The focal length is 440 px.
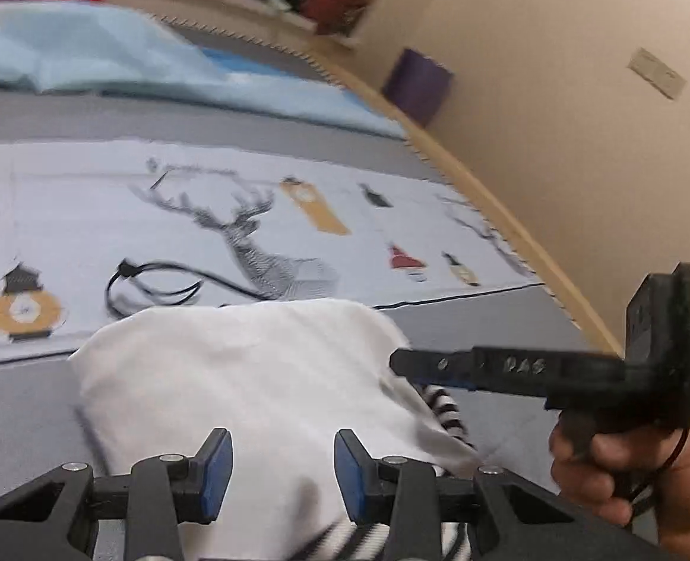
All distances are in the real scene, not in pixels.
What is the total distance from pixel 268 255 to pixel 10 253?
26.1cm

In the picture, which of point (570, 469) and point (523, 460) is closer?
point (570, 469)

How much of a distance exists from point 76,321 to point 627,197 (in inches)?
50.32

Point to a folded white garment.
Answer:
[252, 387]

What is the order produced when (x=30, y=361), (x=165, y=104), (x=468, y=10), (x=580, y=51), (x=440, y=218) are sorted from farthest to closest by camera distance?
1. (x=468, y=10)
2. (x=580, y=51)
3. (x=440, y=218)
4. (x=165, y=104)
5. (x=30, y=361)

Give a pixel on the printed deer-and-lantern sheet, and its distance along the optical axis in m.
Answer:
(62, 220), 0.350 m

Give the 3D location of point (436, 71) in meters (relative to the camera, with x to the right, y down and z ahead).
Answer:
(0.325, -0.710, 1.362)

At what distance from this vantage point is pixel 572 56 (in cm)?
110.5

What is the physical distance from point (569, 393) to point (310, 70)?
1299 mm

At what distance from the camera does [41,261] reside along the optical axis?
1.003 ft

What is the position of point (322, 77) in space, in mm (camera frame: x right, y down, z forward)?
(-51, -622, 1252)

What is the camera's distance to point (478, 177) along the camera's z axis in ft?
4.552

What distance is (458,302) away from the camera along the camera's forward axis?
2.035 ft

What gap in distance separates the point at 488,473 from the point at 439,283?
1.803ft

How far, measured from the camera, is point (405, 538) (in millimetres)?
65

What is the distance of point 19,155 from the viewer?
382 mm

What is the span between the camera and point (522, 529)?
66 mm

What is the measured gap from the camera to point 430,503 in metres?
0.078

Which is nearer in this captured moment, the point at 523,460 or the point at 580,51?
the point at 523,460
